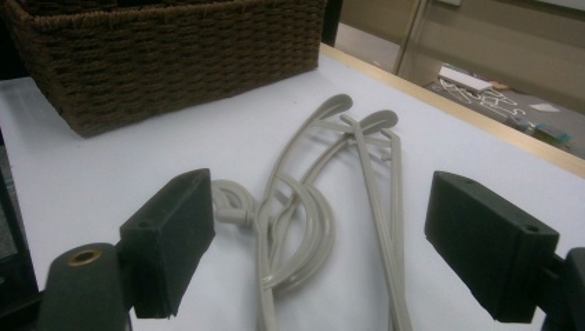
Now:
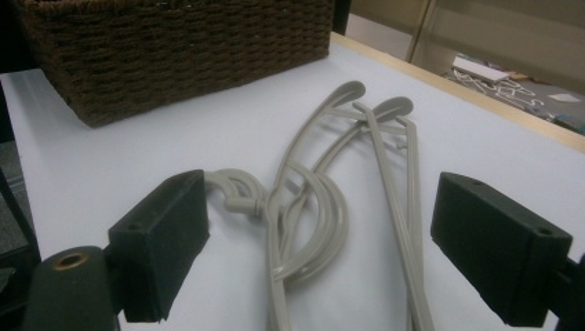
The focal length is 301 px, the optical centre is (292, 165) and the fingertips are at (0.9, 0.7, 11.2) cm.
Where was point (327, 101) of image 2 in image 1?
[316, 113]
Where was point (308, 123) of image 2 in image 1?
[297, 135]
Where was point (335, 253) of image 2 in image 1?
[322, 262]
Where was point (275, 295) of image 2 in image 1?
[264, 303]
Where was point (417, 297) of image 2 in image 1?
[398, 305]
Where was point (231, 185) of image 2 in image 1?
[222, 196]
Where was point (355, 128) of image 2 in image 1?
[342, 140]
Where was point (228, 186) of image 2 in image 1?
[219, 197]
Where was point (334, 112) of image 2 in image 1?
[322, 124]
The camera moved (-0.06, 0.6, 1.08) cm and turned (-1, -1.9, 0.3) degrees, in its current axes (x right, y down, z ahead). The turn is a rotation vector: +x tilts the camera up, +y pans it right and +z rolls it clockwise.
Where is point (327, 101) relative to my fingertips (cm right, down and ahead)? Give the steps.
Same point in image 1: (316, 113)
Lens distortion: small
Corrected for the turn = (316, 113) rotated by (1, 1.9, -0.3) degrees = (326, 107)
Disparity in y = 107 - 101 = 6 px, too small to triangulate
Depth ≈ 35.2 cm
Right of the camera = (x - centre x) · depth / focal length = (327 - 292) · 35.2 / 301 = 4.1 cm
Down from the camera = (y - centre y) · depth / focal length = (101 - 165) · 35.2 / 301 = -7.5 cm
From the fingertips = (right, down, depth) - fingertips = (4.1, -7.5, 35.2) - (0.9, 0.7, 11.2) = (3.2, -8.2, 24.0) cm
Would closing now pinch that exact spot? no
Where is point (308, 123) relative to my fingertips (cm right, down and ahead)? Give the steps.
Same point in image 1: (297, 135)
Lens distortion: small
Corrected for the turn = (297, 135) rotated by (1, 1.9, -0.3) degrees = (307, 130)
Disparity in y = 130 - 123 = 7 px, too small to triangulate
Depth ≈ 32.9 cm
Right of the camera = (x - centre x) · depth / focal length = (308 - 292) · 32.9 / 301 = 1.7 cm
Down from the camera = (y - centre y) · depth / focal length = (123 - 165) · 32.9 / 301 = -4.6 cm
From the fingertips = (right, down, depth) - fingertips = (1.7, -4.6, 32.9) - (0.9, 0.7, 11.2) = (0.8, -5.3, 21.7) cm
Would closing now pinch that exact spot? no
